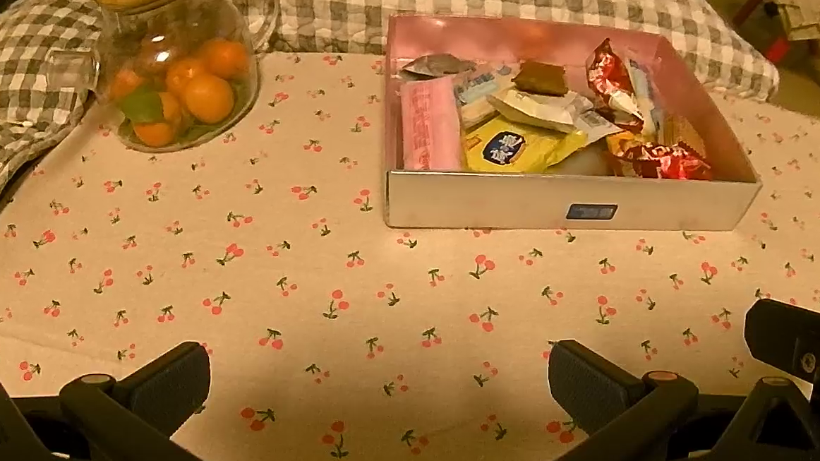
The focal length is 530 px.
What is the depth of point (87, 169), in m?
0.375
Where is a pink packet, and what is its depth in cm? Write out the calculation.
Pixel: (432, 126)
Edges: (402, 126), (459, 123)
Apparent size = √((459 - 402)² + (126 - 123)²) = 57 px
True size ≈ 3.7 cm
Distance from the camera = focal length · true size / apparent size = 530 · 3.7 / 57 = 34.4 cm
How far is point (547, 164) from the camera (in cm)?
34.0
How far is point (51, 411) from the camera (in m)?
0.076
